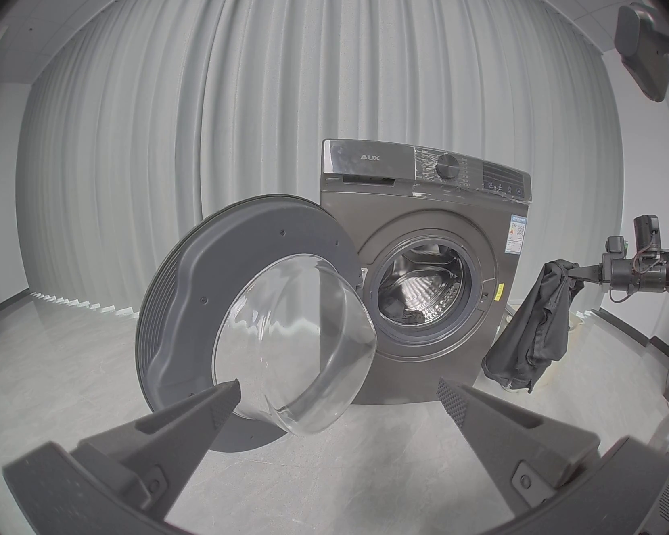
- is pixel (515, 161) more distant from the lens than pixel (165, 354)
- yep
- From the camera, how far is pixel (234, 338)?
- 9.0 inches
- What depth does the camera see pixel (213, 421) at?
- 2.7 inches
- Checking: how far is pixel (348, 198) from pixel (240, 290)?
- 13.3 inches
